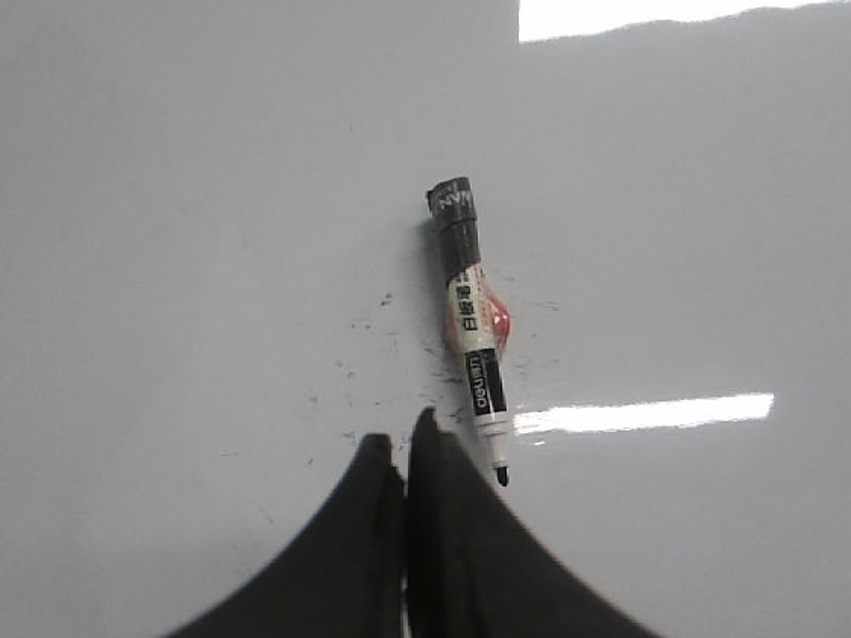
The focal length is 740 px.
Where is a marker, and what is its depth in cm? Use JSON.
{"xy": [478, 320], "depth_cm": 32.5}
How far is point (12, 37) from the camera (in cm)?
39.6
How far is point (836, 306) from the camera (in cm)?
34.2
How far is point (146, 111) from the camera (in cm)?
38.3
